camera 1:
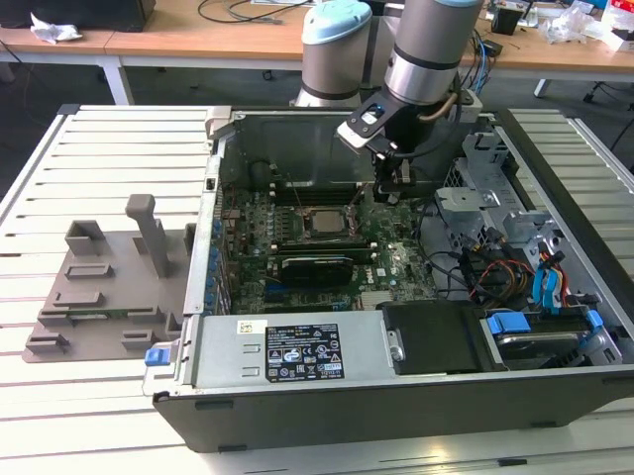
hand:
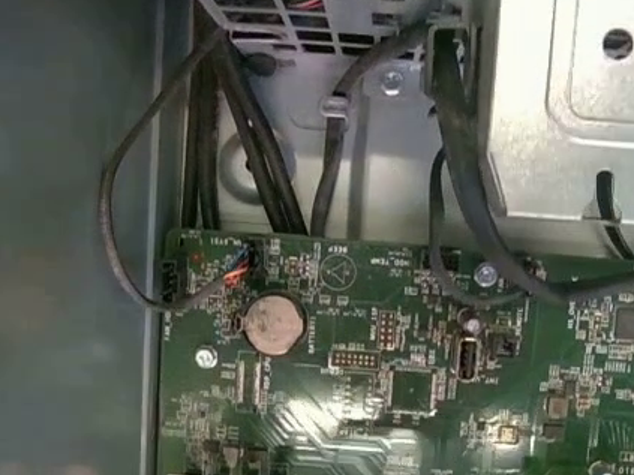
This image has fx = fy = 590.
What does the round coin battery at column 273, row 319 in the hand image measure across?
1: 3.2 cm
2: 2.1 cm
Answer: 2
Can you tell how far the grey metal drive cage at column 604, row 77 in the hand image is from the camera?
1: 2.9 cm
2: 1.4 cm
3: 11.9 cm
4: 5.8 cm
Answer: 3
